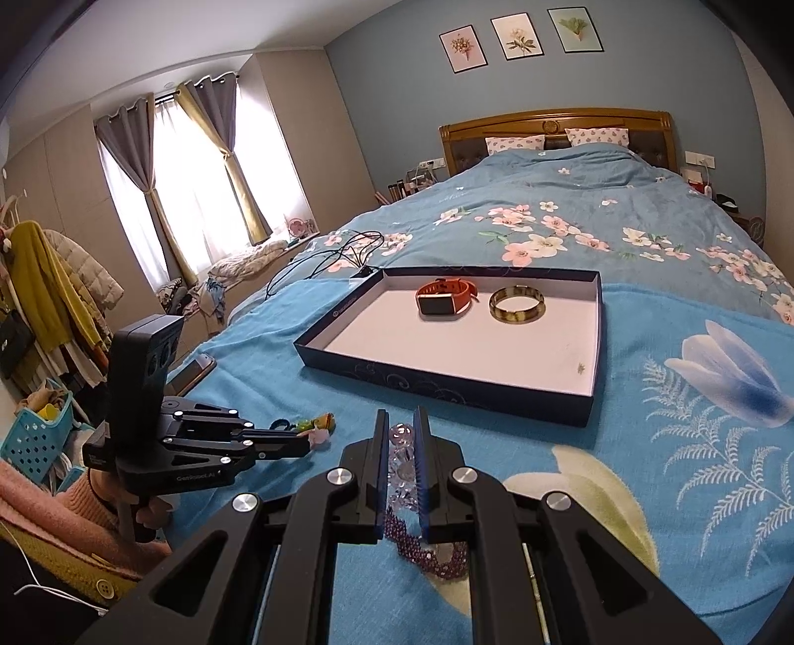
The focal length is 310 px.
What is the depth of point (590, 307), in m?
0.275
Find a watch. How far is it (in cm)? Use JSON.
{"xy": [445, 296], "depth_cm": 32.6}
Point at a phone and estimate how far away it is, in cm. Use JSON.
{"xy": [202, 363], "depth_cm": 42.2}
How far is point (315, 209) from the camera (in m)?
2.394
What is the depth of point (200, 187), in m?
1.881
